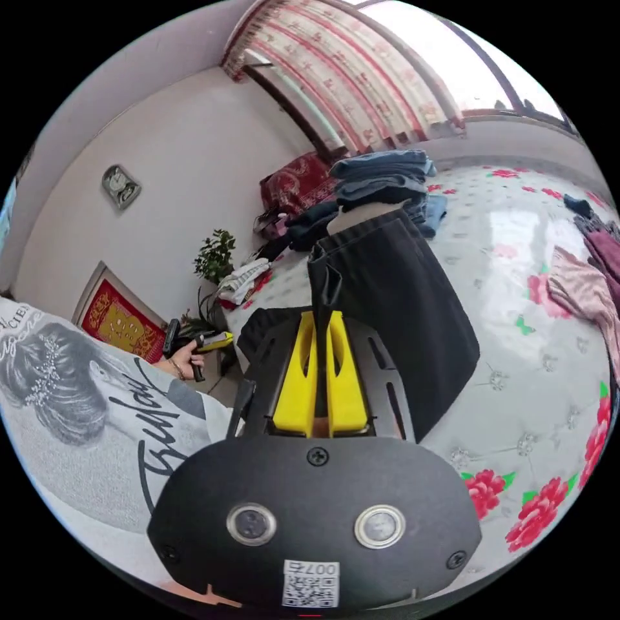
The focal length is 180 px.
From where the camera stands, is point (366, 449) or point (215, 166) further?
point (215, 166)

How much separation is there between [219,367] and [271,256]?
1155 millimetres

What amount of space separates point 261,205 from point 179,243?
2.956ft

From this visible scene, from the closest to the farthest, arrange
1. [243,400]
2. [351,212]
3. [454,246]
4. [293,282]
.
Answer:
[243,400], [454,246], [351,212], [293,282]

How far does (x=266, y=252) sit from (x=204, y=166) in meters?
1.14

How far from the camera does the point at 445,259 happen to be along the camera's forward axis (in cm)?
40.5

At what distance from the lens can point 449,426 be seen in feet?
0.64

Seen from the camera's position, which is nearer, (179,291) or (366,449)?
(366,449)

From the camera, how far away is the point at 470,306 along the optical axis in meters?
0.29

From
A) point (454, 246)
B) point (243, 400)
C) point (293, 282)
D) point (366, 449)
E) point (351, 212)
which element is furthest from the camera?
point (293, 282)

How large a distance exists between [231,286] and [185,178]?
1339 millimetres

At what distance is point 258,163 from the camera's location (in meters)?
1.45

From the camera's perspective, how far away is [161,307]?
1378 mm

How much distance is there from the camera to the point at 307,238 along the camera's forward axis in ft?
2.87

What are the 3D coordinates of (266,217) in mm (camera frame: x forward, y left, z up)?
(1524, 422, 920)

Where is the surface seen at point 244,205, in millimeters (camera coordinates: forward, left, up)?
(1557, 675, 1105)

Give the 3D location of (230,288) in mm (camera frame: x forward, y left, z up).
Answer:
(955, 454, 154)

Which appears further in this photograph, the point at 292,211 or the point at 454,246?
the point at 292,211

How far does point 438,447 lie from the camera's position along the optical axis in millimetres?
183

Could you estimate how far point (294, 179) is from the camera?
127.9cm

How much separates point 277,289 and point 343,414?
86.7 cm

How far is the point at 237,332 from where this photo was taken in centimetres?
80.8

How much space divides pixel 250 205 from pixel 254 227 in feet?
0.81
